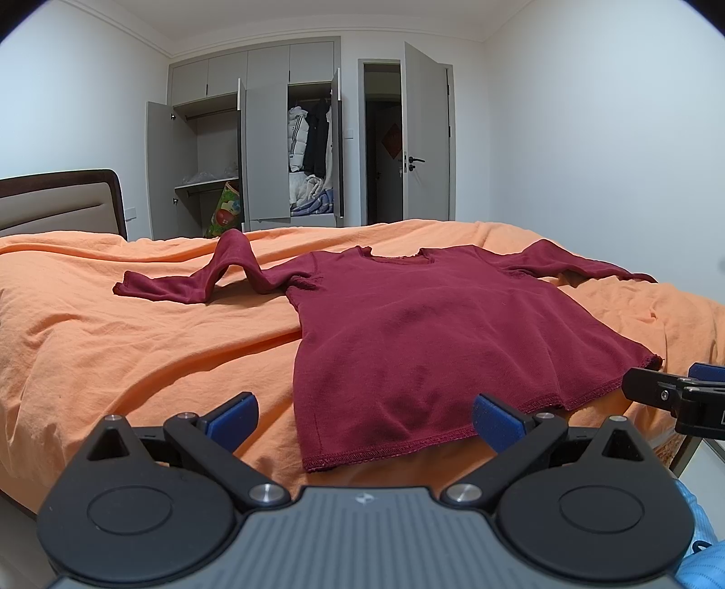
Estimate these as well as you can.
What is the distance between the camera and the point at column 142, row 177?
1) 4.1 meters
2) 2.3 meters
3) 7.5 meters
2) 2.3 meters
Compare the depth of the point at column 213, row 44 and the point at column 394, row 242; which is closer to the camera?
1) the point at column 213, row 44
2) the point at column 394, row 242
2) the point at column 394, row 242
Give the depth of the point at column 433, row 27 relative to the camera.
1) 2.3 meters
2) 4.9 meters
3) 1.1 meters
1) 2.3 meters
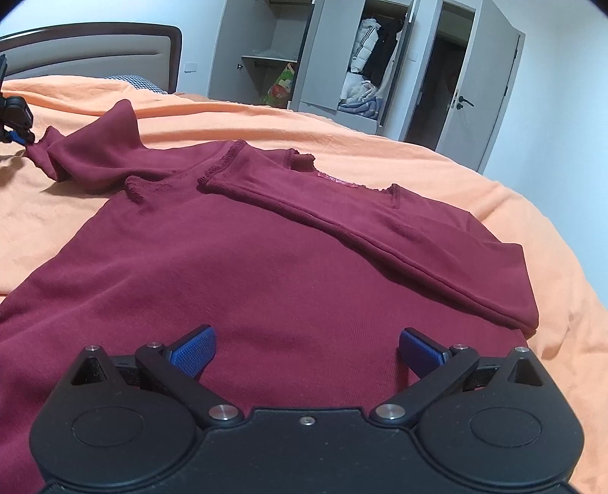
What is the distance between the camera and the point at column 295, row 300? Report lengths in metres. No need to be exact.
0.2 meters
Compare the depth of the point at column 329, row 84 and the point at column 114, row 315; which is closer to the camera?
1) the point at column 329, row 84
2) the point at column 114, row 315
2) the point at column 114, row 315
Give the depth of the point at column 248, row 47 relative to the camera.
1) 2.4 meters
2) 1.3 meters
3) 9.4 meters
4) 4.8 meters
1) 2.4 meters
